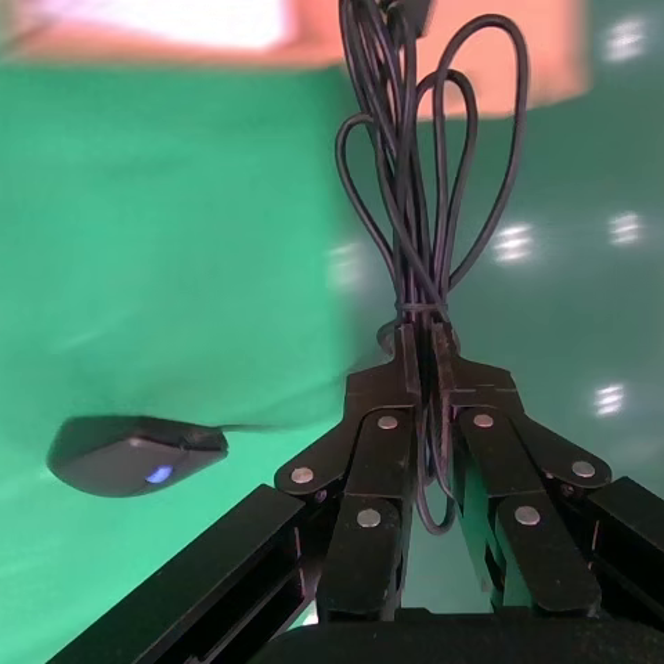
- Let me know the depth of the mouse at pixel (x=136, y=455). Measure in m.
- 0.357 meters
- Any idea how wide the mouse at pixel (x=136, y=455) is in m?
- 0.047 meters
- how long is the mouse at pixel (x=136, y=455) actually, not in the image
Measure in m.
- 0.106 meters
